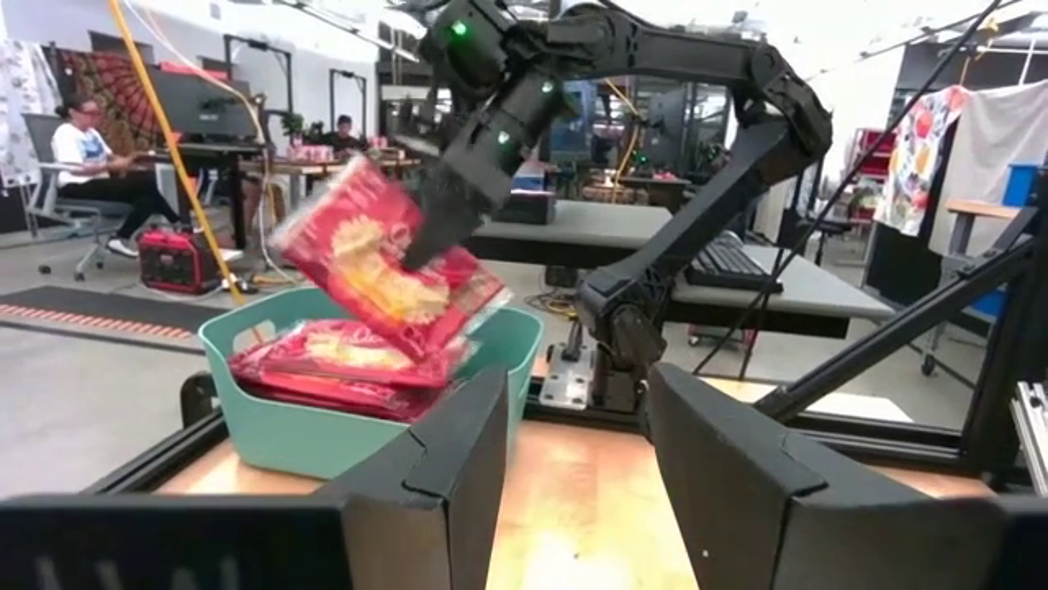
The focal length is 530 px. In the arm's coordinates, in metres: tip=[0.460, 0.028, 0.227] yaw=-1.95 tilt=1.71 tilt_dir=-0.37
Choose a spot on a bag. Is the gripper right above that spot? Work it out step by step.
Bag: at (380, 261)
Where the gripper would land: below the picture
Error right in the picture ~ -0.127 m
Error up in the picture ~ 0.309 m
Picture right, in the arm's axes = (cos(yaw), sin(yaw)) = (cos(-1.95), sin(-1.95)) = (-0.370, -0.929)
Picture up, in the arm's axes = (-sin(yaw), cos(yaw)) = (0.929, -0.370)
Move = error right * picture right + error up * picture up = -0.127 * (-0.370, -0.929) + 0.309 * (0.929, -0.370) = (0.334, 0.004) m
Target = tip + move = (0.460, 0.028) + (0.334, 0.004) = (0.794, 0.032) m
Length of the move = sqrt(0.334**2 + 0.004**2) = 0.334 m
Lined up (within 0.02 m)? 0.334 >= 0.02, so no
